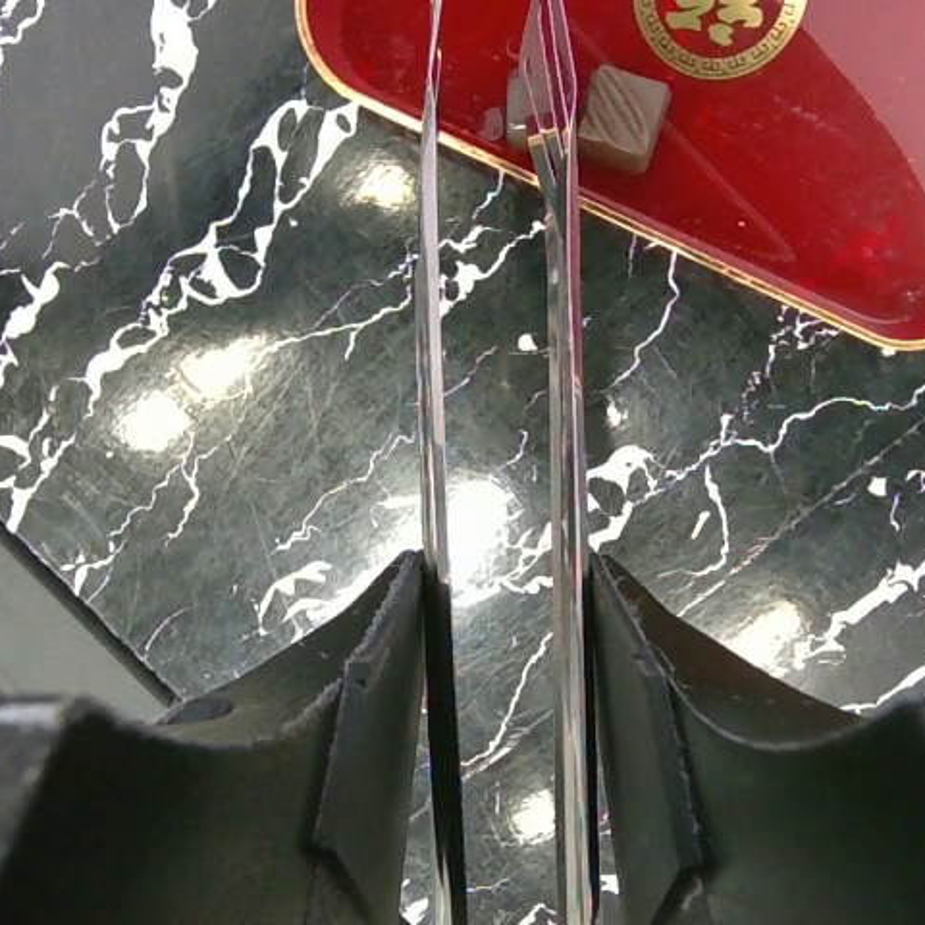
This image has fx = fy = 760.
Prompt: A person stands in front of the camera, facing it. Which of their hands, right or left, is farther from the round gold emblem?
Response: right

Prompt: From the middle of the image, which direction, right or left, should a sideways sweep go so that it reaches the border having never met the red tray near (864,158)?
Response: left

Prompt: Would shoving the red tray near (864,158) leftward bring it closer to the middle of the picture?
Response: yes

